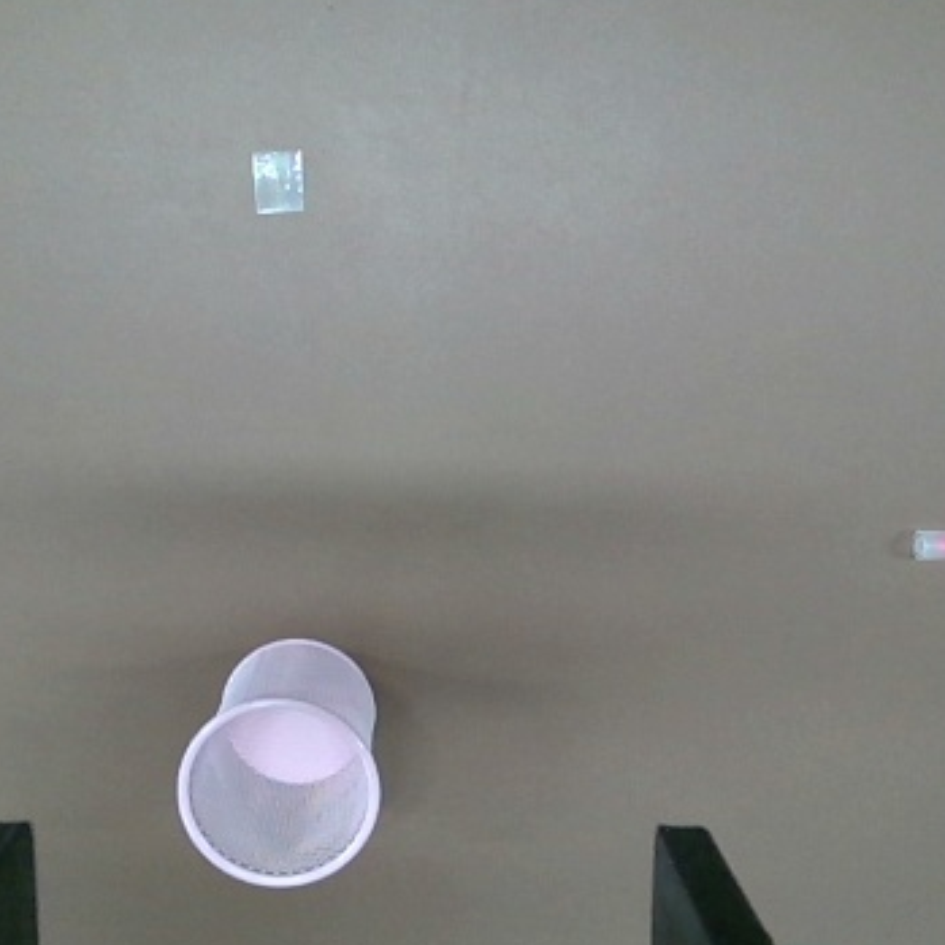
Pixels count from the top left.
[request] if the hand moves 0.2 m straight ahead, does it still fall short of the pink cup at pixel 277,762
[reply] yes
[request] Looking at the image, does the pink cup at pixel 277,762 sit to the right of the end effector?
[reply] no
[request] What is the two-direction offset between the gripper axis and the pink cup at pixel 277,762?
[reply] left: 0.063 m, then down: 0.136 m
